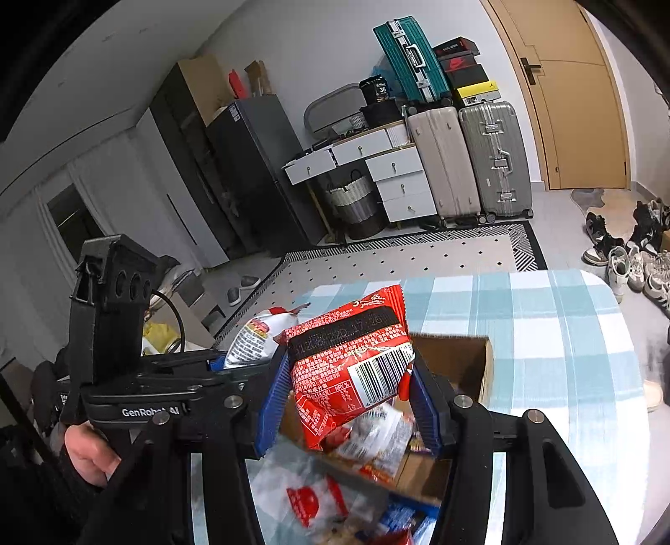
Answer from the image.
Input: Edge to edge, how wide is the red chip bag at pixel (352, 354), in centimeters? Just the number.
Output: 5.6
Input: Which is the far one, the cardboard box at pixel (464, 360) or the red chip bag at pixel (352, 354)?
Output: cardboard box
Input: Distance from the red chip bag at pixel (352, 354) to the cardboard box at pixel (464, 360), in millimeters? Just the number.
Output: 224
